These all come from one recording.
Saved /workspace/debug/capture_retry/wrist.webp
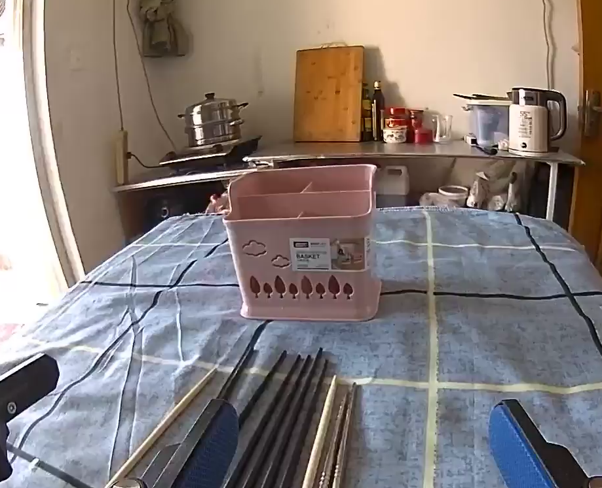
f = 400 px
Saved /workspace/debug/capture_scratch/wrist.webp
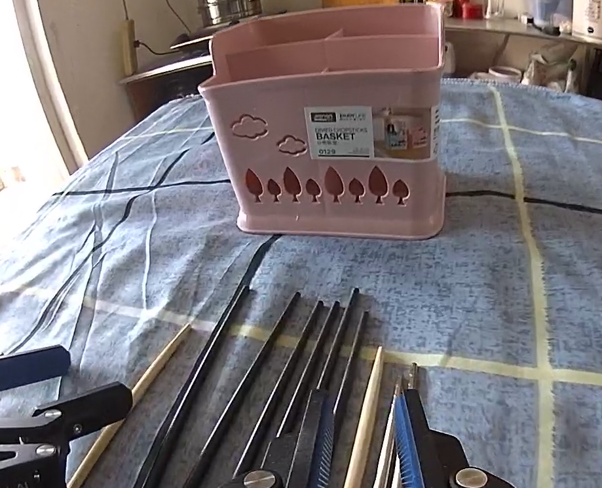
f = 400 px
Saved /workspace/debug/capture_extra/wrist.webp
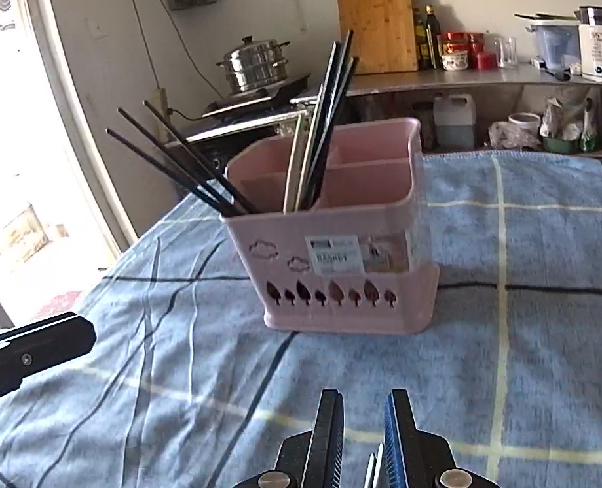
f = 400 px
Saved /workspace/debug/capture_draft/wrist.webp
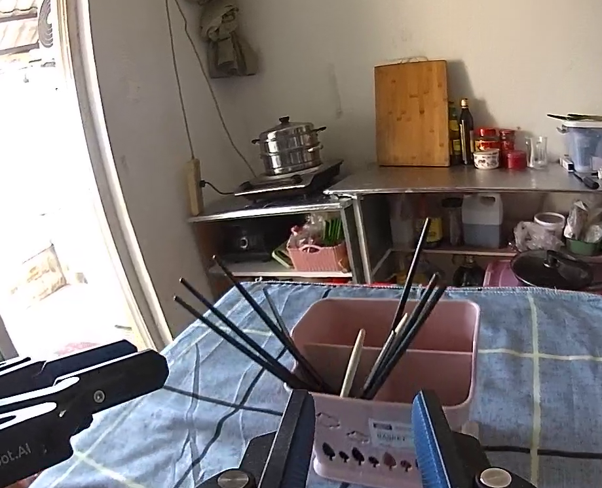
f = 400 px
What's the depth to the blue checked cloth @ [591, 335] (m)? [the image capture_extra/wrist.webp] 0.23 m
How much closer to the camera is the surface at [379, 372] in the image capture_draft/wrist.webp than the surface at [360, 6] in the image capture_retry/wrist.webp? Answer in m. 1.31 m
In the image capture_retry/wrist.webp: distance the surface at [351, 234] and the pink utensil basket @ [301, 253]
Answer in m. 0.05 m
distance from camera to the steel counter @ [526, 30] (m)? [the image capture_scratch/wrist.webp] 0.94 m
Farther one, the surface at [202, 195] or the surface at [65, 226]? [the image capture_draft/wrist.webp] the surface at [65, 226]
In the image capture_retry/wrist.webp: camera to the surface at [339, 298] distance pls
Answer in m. 0.40 m
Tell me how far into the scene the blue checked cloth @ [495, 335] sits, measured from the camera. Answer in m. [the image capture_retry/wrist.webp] 0.33 m
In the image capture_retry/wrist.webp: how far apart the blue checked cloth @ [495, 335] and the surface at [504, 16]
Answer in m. 1.66 m
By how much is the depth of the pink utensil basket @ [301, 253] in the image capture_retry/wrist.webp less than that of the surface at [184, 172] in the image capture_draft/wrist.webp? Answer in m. 1.26 m
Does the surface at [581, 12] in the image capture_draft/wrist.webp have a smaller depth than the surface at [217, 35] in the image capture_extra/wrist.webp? yes
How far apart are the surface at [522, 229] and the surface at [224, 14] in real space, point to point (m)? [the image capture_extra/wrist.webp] 1.81 m
